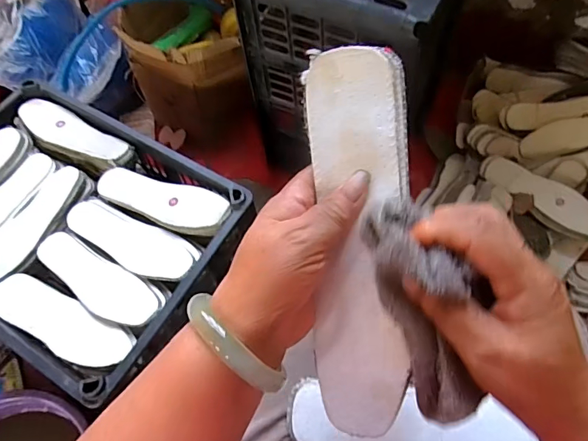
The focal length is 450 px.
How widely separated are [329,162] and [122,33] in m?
0.755

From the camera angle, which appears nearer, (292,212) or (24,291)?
(292,212)

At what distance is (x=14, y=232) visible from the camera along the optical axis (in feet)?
2.324

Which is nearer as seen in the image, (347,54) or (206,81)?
(347,54)

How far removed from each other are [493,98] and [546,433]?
0.916m

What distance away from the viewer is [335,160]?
27.2 centimetres

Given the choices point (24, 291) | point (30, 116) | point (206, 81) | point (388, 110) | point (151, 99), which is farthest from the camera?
point (151, 99)

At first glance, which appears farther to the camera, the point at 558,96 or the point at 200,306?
the point at 558,96

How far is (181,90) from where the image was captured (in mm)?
899

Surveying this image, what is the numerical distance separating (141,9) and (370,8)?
1.924ft

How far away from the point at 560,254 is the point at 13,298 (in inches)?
37.03

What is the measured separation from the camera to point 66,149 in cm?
77.5

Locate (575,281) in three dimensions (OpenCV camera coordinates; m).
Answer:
(0.530, 0.115, 0.822)

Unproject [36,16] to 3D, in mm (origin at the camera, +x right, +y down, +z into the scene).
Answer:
(-499, -395, 893)

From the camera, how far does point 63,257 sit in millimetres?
690

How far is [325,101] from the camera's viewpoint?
10.61 inches

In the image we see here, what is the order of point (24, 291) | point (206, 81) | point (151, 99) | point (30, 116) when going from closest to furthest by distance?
point (24, 291), point (30, 116), point (206, 81), point (151, 99)

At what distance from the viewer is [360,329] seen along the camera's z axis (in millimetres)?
273

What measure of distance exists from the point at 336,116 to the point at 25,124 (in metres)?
0.721

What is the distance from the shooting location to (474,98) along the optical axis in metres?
1.004

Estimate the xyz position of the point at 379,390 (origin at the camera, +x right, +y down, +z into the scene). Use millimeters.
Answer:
(51, 101, 263)

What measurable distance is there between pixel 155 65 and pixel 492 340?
823 mm

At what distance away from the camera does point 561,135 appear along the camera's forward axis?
35.35 inches
